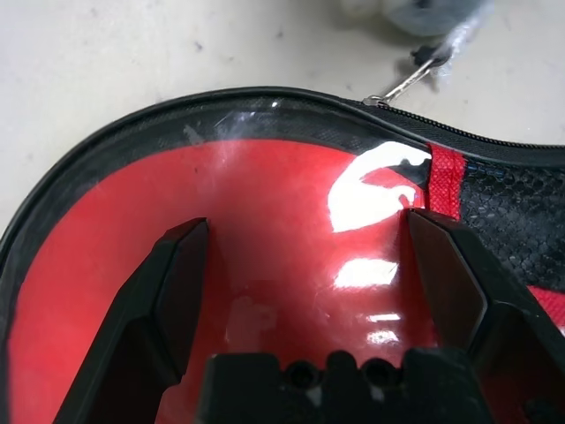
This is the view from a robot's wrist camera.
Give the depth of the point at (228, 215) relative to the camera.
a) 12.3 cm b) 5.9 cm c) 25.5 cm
a
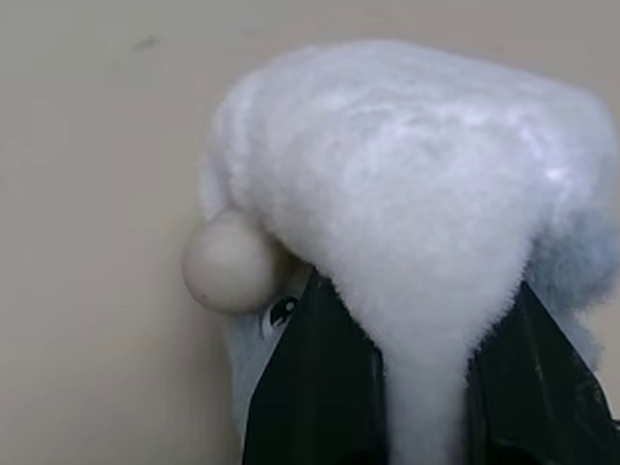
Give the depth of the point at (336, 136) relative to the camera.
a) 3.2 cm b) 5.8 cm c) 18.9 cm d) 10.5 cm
d
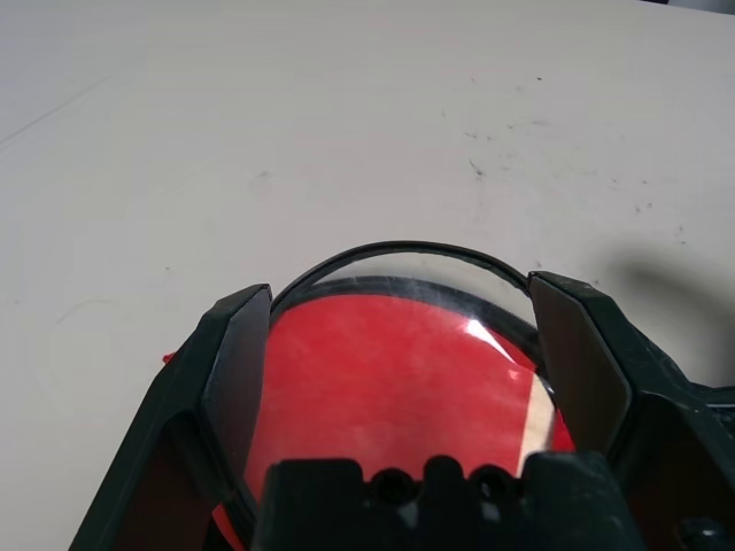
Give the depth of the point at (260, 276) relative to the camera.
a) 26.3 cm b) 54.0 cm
a
